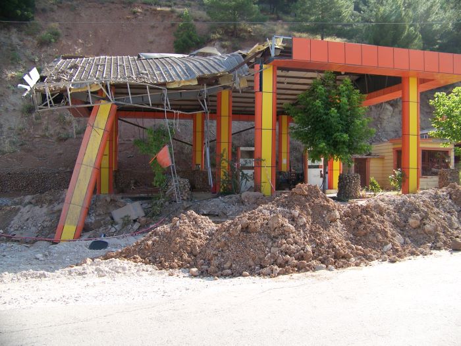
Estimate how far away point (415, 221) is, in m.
8.797
